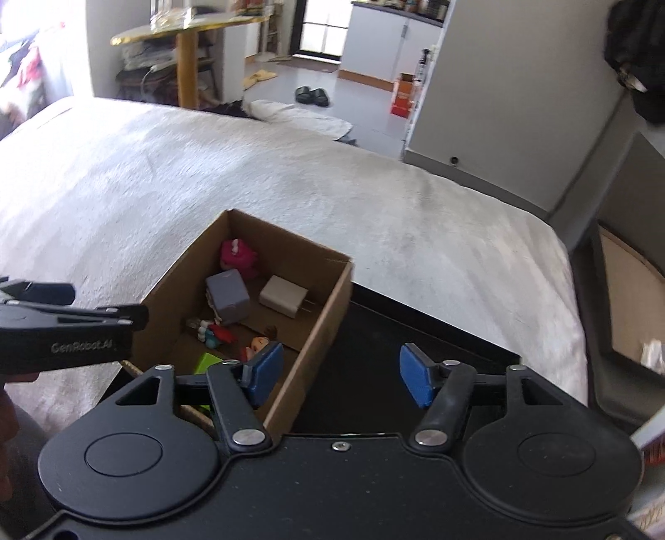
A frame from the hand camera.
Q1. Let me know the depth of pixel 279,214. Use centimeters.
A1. Around 48.7 cm.

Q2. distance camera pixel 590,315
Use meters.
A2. The depth is 0.487 m.

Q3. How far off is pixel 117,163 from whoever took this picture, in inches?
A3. I'd estimate 20.2 in.

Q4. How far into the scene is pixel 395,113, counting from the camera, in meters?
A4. About 1.936 m.

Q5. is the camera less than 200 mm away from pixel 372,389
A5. No

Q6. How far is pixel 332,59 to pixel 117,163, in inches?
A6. Straight line: 112.8 in.

